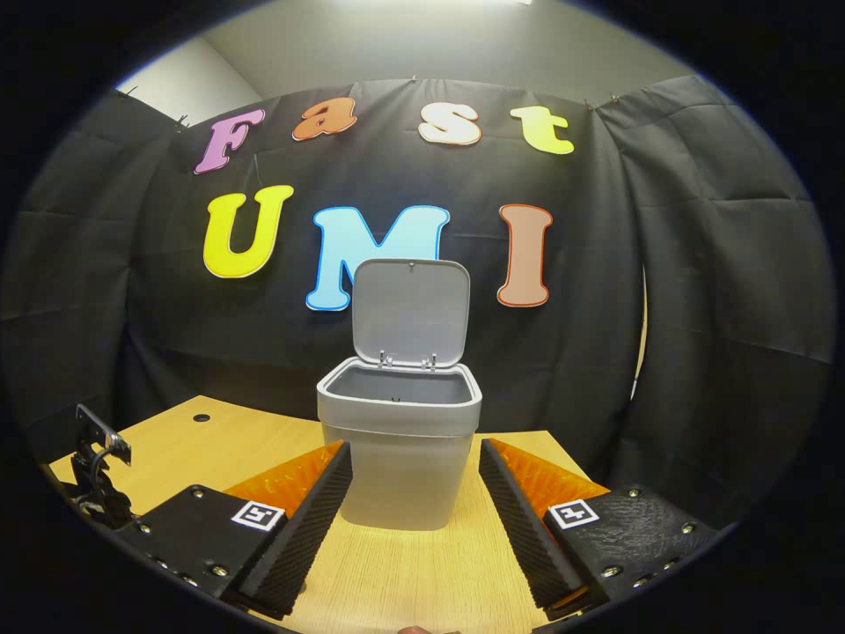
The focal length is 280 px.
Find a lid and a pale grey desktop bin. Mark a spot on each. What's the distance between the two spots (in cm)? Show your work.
Lid: at (410, 291), depth ≈ 45.8 cm
Pale grey desktop bin: at (399, 393), depth ≈ 50.1 cm
Difference across the image ≈ 20.5 cm
Depth difference = 50.1 − 45.8 = 4.3 cm
Straight-line distance = √(difference across the image² + depth difference²) = √(20.5² + 4.3²) = 20.9 cm
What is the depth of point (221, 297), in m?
0.67
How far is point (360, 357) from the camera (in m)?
0.50
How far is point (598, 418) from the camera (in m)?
0.69
